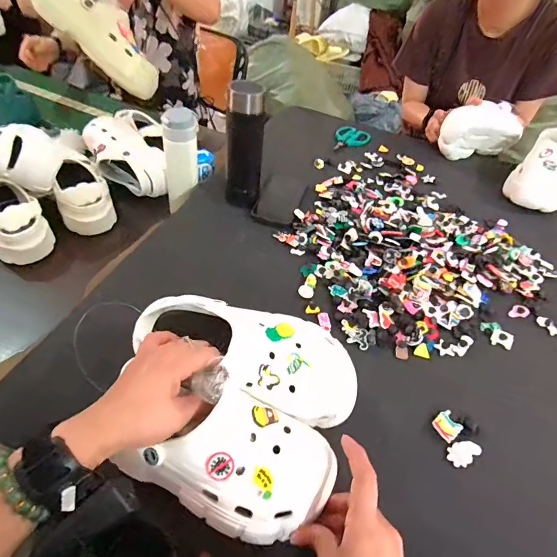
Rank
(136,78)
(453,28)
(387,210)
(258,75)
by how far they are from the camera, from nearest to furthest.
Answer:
(387,210)
(136,78)
(453,28)
(258,75)

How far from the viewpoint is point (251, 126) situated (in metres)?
0.62

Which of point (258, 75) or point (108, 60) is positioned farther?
point (258, 75)

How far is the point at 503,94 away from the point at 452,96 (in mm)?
128

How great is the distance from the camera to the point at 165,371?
32.8cm

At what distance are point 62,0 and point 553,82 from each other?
1.16m

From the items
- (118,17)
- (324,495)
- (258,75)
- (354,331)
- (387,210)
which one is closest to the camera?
(324,495)

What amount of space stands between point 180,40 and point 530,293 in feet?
3.75

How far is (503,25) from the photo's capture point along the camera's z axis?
0.91 meters

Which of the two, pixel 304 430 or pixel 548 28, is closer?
pixel 304 430

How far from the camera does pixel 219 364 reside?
35.5 centimetres

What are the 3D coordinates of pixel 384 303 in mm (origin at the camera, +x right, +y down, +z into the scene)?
(158, 37, 565)

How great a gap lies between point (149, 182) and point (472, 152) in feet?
2.48

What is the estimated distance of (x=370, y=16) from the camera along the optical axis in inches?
86.15

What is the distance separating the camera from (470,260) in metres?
0.63

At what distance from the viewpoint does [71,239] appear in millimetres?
735

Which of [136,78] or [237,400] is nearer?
[237,400]

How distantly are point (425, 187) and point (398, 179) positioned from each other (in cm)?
6.3

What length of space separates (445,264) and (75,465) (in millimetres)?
570

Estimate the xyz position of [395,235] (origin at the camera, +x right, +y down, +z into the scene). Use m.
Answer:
(0.203, -0.074, 0.653)

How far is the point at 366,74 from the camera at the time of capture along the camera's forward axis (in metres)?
2.30

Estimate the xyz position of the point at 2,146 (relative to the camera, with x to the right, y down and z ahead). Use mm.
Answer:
(-479, -229, 656)

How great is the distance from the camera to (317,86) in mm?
2076
